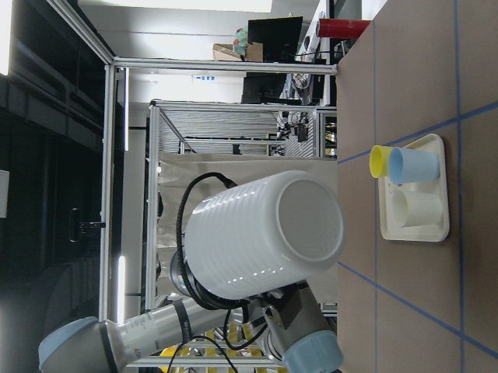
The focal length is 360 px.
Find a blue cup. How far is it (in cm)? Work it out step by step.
Location: (410, 165)
Edge pixels: (413, 149), (413, 182)
Size in pixels = 182 - 149 = 33 px
Actual size: about 6.5 cm
Depth = focal length * actual size / size in pixels = 360 * 6.5 / 33 = 70.9 cm
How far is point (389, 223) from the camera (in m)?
0.953
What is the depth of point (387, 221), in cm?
95.9
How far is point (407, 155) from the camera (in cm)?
70.8
